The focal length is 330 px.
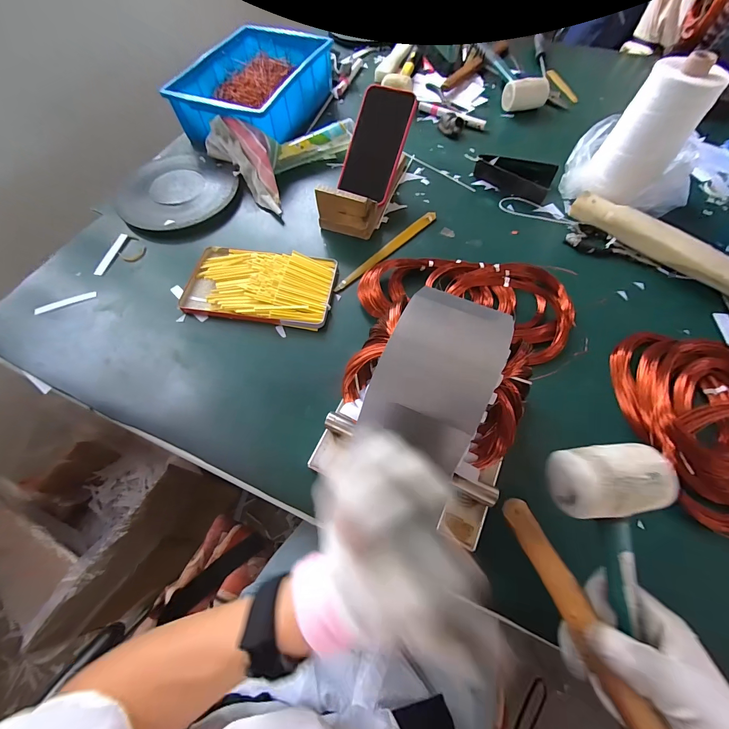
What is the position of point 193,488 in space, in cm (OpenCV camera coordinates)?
(-37.2, 27.0, 72.8)

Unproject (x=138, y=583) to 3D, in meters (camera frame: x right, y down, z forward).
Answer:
(-0.456, 0.442, 0.673)

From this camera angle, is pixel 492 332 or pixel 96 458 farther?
pixel 96 458

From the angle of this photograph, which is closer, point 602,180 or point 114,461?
point 602,180

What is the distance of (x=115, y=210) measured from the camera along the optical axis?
1.809 feet

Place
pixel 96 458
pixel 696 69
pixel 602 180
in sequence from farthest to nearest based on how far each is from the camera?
pixel 96 458 > pixel 602 180 > pixel 696 69

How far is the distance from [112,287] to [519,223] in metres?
0.62

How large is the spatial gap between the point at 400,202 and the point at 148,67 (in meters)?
1.14

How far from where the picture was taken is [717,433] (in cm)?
36.6

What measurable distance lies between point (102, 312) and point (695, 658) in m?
0.69

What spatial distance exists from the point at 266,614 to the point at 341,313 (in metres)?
0.33

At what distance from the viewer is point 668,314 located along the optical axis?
44.9 cm

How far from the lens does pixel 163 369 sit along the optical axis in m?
0.42

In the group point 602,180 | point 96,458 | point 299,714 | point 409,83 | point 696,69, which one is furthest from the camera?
point 96,458

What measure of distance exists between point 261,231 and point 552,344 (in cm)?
45.8

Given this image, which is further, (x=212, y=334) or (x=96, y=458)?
(x=96, y=458)

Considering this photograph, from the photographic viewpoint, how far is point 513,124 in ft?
2.12

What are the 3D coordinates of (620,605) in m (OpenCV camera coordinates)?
(0.178, 0.168, 0.233)

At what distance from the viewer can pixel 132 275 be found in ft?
1.62

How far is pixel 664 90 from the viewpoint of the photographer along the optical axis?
42.2 cm

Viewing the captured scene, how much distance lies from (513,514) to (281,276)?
0.39 metres

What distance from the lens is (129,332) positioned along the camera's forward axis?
0.44 meters

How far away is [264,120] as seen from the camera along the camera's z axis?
1.773 feet
